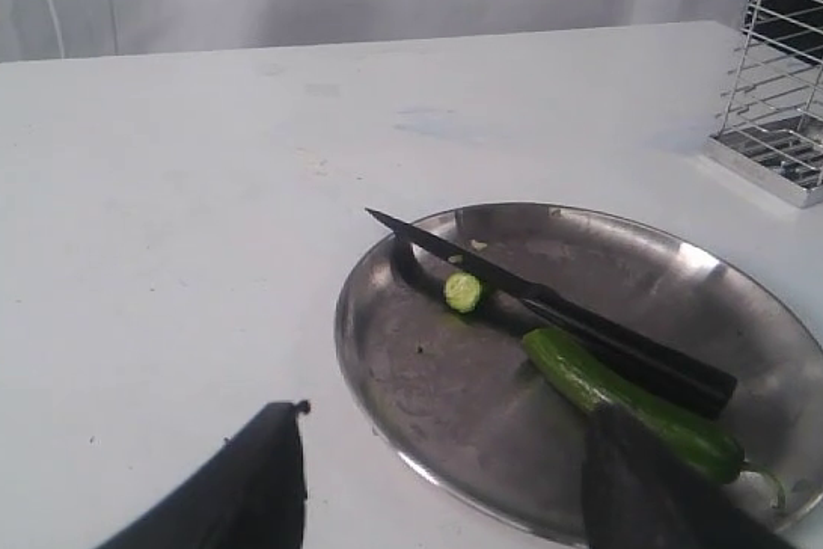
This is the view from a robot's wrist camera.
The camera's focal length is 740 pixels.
fingertip-to-plate at (770, 335) lateral offset: 17 cm right
the vegetable at (567, 364) side-to-side offset from the gripper axis: 6 cm right
gap fingertips the small slice at (461, 291): 27 cm
end effector to the knife at (590, 329) axial: 23 cm
the knife at (590, 329) left-right offset from the gripper axis: 8 cm right
